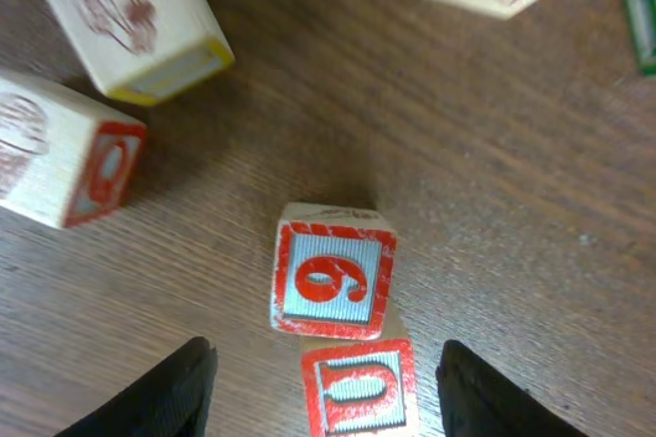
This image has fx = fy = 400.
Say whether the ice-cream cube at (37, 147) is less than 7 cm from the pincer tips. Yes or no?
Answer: No.
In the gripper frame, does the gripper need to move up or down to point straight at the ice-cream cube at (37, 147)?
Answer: Up.
